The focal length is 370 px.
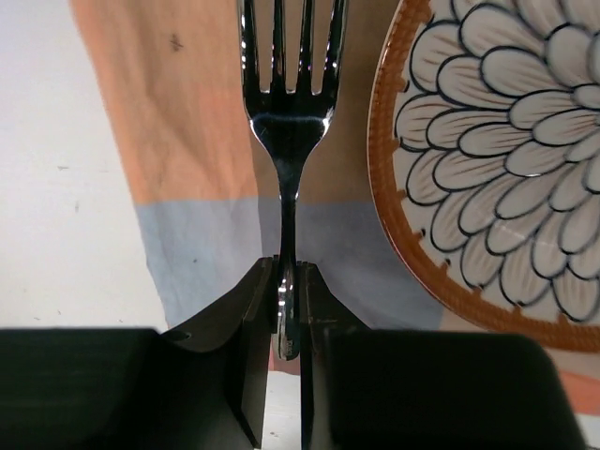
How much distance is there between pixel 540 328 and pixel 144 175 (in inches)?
8.11

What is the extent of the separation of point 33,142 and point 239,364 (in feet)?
0.64

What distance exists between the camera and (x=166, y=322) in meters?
0.26

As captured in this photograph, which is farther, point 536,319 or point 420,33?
point 536,319

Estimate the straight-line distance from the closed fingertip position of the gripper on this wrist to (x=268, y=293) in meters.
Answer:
0.03

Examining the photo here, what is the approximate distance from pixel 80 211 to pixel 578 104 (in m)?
0.26

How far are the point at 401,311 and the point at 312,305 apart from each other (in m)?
0.13

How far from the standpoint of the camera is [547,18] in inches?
4.92

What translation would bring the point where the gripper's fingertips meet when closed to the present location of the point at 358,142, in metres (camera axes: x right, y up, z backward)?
(0.032, 0.055, -0.015)

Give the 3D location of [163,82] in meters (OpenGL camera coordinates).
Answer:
(-0.060, 0.064, -0.162)

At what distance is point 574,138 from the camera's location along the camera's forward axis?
146 mm

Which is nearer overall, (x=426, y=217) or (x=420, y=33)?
(x=420, y=33)

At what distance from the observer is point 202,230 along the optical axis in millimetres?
205

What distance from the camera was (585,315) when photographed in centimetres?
17.0

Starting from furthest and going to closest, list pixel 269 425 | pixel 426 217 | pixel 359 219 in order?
pixel 269 425, pixel 359 219, pixel 426 217

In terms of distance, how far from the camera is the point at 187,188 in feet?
0.62

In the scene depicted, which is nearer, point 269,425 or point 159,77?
point 159,77

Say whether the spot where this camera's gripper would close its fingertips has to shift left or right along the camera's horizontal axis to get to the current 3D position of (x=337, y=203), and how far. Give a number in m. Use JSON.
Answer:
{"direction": "right", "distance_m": 0.024}

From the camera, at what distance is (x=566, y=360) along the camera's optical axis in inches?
8.37

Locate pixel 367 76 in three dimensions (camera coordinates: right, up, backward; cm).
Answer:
(2.8, 6.2, -14.9)

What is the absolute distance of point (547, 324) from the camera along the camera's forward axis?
0.559 ft

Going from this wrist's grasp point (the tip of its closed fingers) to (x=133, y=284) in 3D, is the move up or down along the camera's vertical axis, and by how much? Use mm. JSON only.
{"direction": "down", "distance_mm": 21}

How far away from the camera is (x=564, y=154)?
149 mm

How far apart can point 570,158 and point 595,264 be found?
5.7 cm

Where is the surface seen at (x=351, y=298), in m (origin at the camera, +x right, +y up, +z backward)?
(0.030, -0.041, -0.215)

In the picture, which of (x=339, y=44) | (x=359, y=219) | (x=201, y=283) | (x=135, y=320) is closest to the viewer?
(x=339, y=44)

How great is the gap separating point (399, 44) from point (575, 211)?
113mm
